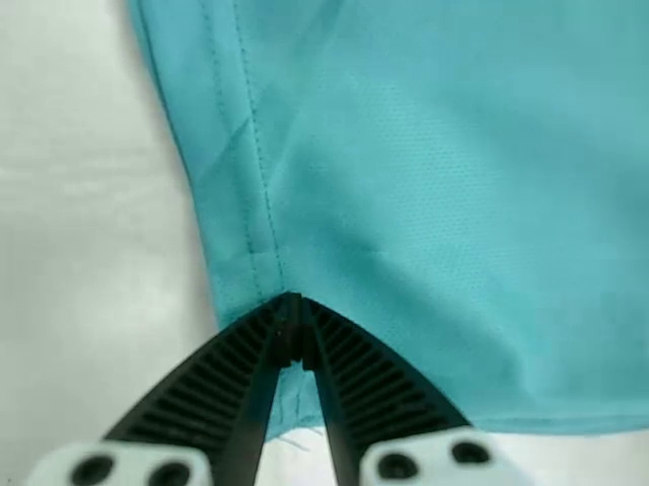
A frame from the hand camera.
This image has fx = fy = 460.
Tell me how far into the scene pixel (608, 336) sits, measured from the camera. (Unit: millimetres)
143
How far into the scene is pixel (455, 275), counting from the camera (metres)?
0.134
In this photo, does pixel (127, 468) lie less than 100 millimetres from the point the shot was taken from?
Yep.
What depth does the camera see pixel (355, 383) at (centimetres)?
9.4
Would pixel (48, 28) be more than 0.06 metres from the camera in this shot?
Yep.
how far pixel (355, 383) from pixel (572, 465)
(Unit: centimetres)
11.2
